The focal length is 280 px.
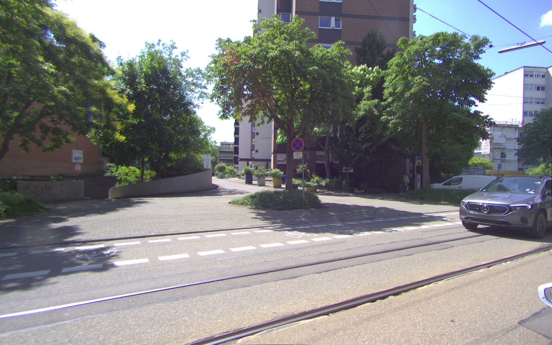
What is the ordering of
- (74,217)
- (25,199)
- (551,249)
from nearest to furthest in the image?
(551,249) → (74,217) → (25,199)

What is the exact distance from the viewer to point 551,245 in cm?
644

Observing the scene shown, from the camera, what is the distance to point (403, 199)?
57.9 feet

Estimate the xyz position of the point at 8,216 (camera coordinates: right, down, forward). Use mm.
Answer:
(-8189, 1217, 8592)

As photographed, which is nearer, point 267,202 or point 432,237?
point 432,237

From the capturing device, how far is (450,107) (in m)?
16.5

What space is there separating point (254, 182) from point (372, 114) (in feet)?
48.0

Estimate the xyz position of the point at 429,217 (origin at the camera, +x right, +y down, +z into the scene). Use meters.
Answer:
(5.68, 1.56, 10.63)

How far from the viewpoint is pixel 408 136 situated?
21.1 meters

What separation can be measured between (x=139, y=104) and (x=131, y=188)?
6.31 meters

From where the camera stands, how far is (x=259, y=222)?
345 inches

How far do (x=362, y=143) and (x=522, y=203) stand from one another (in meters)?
13.0

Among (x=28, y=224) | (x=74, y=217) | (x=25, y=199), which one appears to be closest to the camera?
(x=28, y=224)

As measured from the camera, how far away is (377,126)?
19.5m

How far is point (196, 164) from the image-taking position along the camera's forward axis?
24.6 metres

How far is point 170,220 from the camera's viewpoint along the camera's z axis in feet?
28.5

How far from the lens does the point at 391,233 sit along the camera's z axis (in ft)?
24.5

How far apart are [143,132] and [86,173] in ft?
61.1

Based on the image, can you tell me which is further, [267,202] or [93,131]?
[93,131]

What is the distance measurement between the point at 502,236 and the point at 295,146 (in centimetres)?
821

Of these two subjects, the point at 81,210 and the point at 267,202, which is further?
the point at 267,202

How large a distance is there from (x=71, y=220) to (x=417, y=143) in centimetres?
2017

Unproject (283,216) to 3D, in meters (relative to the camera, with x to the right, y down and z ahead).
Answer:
(0.18, 1.43, 10.12)
